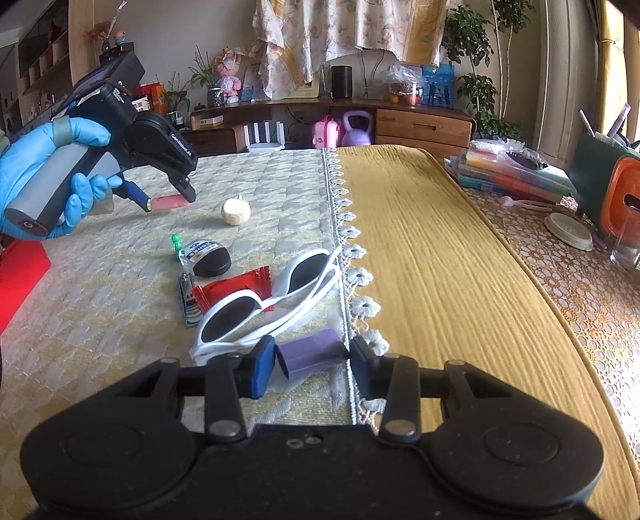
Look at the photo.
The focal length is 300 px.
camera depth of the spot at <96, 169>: 7.9 inches
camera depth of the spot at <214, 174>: 17.9 inches
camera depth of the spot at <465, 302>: 8.1 inches
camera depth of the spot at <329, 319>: 7.8 inches
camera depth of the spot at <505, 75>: 41.7 inches
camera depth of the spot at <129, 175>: 18.8 inches
